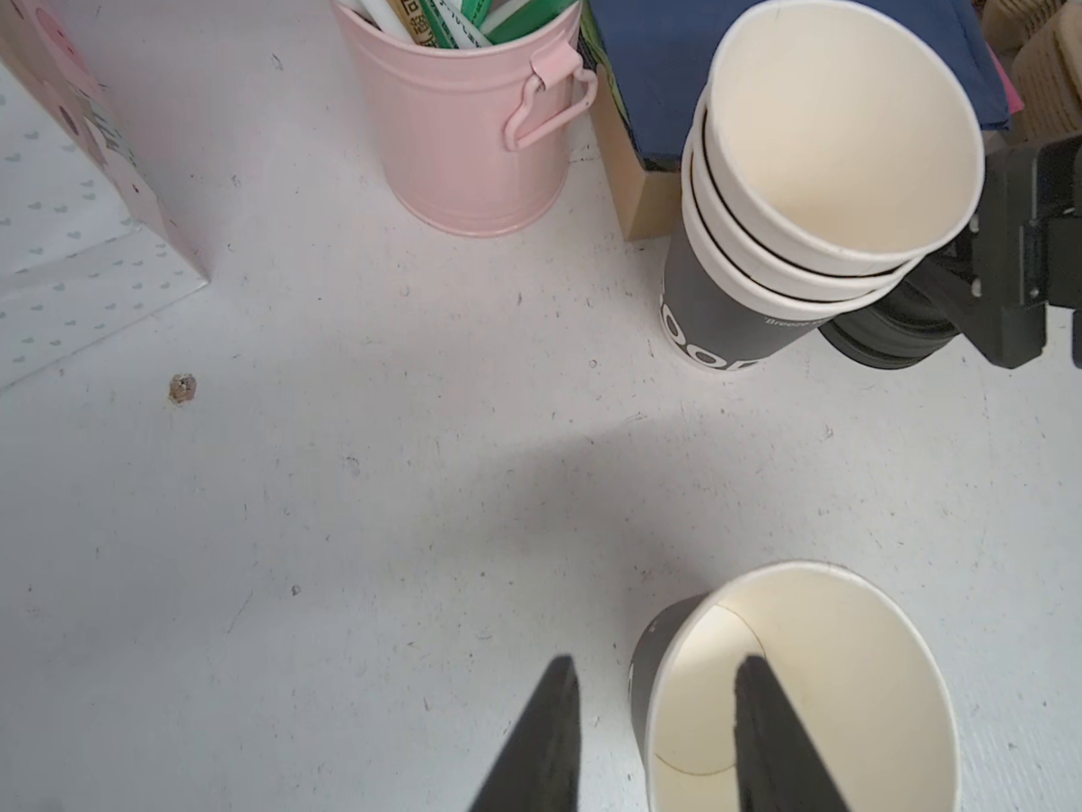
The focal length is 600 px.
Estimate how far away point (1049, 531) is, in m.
0.315
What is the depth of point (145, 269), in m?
0.238
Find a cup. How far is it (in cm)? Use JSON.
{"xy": [845, 156], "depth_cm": 20.8}
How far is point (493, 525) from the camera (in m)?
0.260
